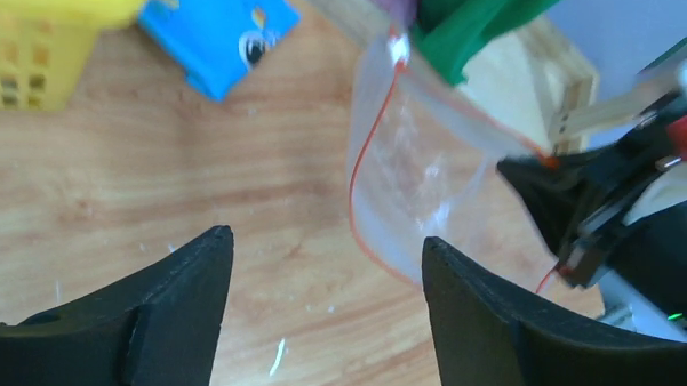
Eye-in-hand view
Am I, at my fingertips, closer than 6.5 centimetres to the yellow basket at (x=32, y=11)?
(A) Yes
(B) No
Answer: (B) No
